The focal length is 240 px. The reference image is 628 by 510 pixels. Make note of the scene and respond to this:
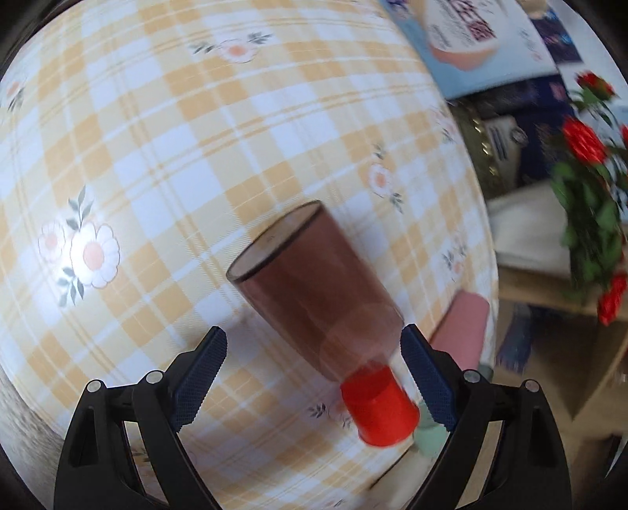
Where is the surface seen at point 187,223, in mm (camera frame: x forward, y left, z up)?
(133, 77, 23)

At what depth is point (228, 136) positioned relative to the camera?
0.14 metres

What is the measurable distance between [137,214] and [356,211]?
6.39 inches

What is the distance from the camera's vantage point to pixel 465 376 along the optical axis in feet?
0.22

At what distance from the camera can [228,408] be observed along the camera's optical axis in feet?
0.50

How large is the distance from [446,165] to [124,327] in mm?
367

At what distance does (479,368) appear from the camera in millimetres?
333

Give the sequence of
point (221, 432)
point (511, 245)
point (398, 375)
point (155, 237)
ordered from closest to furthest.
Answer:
point (155, 237) → point (221, 432) → point (398, 375) → point (511, 245)

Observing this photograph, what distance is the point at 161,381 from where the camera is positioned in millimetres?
64

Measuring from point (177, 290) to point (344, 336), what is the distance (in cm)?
10.3

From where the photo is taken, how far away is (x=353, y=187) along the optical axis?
190mm

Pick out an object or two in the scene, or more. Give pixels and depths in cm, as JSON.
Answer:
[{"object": "translucent brown cup", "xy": [314, 290], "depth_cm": 10.8}, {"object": "red cup", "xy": [378, 408], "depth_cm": 16.3}]

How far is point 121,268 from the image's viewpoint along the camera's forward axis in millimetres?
113

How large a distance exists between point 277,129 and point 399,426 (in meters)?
0.26

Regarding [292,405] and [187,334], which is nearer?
[187,334]

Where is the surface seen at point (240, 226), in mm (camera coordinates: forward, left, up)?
(149, 47, 22)

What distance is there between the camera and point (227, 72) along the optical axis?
0.13 meters

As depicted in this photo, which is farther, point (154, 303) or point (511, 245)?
point (511, 245)
